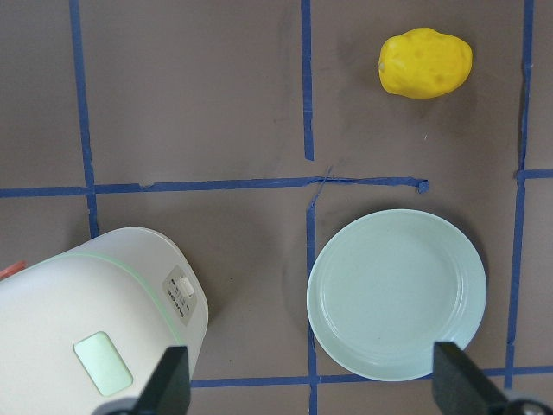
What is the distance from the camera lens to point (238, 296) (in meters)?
0.47

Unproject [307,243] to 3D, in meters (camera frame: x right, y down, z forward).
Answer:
(0.033, 0.042, 0.466)

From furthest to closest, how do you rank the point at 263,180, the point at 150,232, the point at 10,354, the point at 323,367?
the point at 323,367
the point at 263,180
the point at 150,232
the point at 10,354

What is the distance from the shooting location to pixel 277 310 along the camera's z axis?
0.48m

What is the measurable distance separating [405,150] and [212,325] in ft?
0.99

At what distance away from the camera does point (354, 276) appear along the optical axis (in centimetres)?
46.4

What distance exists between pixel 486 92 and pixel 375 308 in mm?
272

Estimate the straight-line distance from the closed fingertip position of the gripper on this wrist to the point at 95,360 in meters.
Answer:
0.19

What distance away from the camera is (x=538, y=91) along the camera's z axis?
0.44 meters

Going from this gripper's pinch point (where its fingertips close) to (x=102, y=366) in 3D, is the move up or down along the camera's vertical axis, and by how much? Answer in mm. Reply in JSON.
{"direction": "down", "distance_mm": 54}

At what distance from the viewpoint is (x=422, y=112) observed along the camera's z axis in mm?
446

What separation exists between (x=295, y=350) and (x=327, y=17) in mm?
381

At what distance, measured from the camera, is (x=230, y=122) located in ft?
1.46

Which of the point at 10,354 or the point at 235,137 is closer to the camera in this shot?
the point at 10,354

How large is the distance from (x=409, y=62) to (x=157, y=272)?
304 mm

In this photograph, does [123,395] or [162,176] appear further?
[162,176]

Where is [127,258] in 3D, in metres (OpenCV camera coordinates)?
(-0.121, 0.041, 0.322)

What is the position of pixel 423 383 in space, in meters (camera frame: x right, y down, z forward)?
(0.179, 0.216, 0.494)

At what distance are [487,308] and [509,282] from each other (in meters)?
0.04

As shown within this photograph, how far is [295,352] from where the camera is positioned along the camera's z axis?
0.49 meters

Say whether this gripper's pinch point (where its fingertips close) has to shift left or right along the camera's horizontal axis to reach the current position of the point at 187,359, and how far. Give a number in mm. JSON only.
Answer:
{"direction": "left", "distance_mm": 44}

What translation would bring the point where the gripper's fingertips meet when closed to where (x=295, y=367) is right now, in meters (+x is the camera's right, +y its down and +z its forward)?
(0.009, 0.136, 0.328)

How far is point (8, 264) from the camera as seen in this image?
0.46 m

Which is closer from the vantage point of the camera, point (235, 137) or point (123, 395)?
point (123, 395)

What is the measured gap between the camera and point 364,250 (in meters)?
0.46

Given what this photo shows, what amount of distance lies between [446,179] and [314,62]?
0.647 feet

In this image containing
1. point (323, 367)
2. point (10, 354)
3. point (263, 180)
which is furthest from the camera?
point (323, 367)
